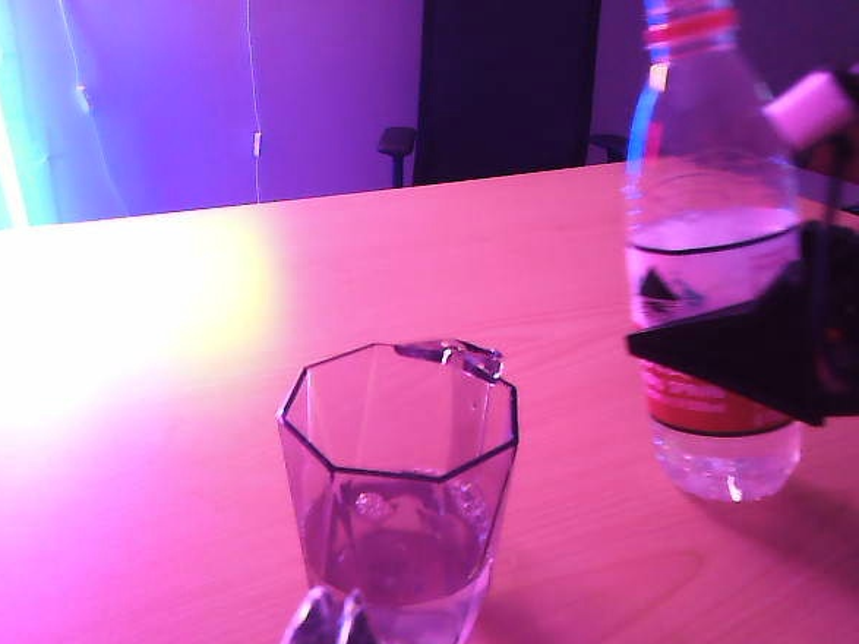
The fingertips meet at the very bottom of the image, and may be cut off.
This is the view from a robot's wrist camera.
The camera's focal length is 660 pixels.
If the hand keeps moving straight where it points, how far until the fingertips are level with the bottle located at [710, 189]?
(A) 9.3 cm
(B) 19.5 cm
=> B
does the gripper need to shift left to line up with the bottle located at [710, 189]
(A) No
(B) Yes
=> A
